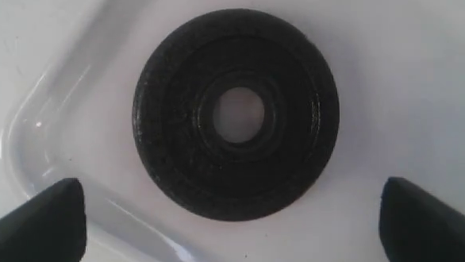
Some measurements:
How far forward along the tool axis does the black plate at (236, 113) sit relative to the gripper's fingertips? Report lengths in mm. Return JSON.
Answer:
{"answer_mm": 68}
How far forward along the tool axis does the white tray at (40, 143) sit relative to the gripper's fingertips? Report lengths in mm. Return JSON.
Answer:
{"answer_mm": 52}
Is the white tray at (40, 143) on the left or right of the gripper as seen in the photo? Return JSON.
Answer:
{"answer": "left"}
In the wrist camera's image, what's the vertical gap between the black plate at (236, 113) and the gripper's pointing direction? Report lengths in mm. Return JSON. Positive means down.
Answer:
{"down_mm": -3}
